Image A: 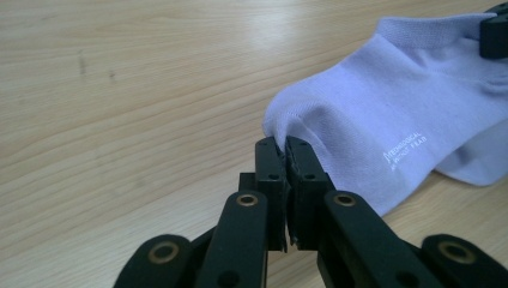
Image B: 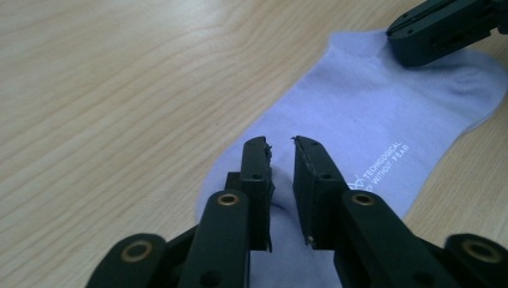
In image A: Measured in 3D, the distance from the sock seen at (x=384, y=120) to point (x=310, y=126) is 69 mm.
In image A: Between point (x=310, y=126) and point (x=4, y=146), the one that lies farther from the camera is point (x=4, y=146).
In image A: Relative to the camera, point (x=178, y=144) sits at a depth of 185 mm.
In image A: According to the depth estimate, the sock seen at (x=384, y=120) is 160 mm from the camera.
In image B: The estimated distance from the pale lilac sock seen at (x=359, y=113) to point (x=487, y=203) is 74 mm.
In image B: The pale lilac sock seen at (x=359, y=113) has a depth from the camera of 145 mm.
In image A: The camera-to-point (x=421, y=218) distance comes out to 176 mm.
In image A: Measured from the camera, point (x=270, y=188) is 79 mm away.
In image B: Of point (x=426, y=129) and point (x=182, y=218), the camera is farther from point (x=426, y=129).
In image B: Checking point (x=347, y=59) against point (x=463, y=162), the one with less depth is point (x=463, y=162).
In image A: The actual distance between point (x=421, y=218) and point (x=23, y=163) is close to 266 mm.
